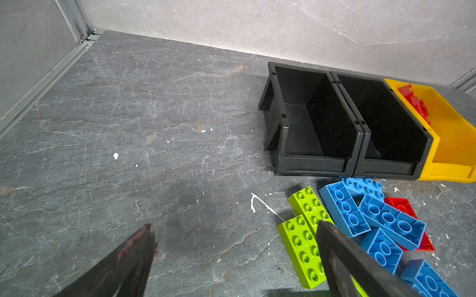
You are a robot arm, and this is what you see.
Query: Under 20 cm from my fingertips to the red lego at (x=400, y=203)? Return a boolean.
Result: false
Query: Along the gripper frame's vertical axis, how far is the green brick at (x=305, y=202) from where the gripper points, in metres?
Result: down by 0.084 m
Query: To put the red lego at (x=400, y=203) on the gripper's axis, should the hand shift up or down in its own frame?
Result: down
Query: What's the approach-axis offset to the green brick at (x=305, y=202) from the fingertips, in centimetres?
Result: 10.6 cm
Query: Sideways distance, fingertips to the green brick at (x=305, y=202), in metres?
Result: right by 0.094 m
